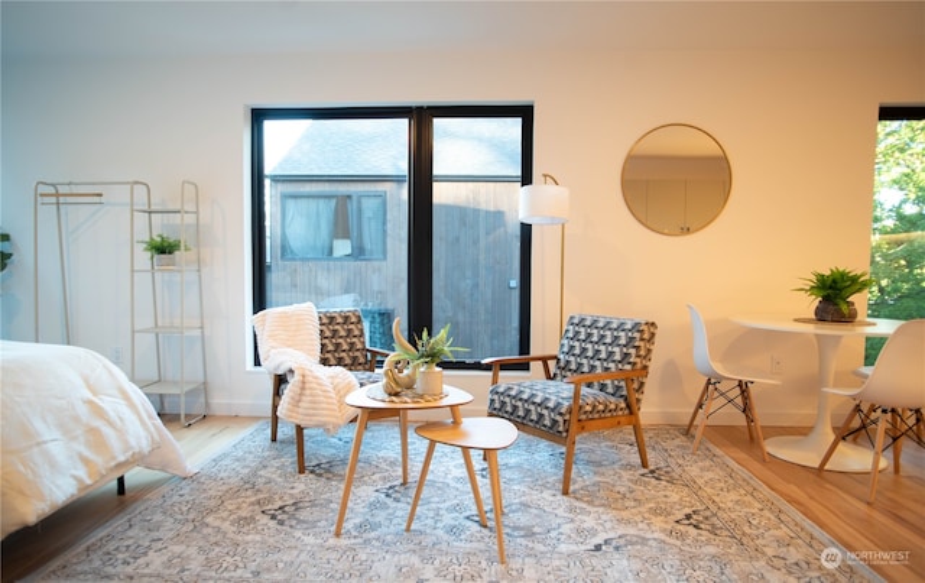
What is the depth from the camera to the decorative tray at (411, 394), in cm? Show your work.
Edges: (366, 386), (446, 396)
Physical size parallel to the image plane ≈ 33.2 cm
Apparent size = √((446 - 366)² + (396 - 386)²) = 81 px
Focal length ≈ 470 px
Distance from the camera = focal length · physical size / apparent size = 470 · 33.2 / 81 = 192.6 cm
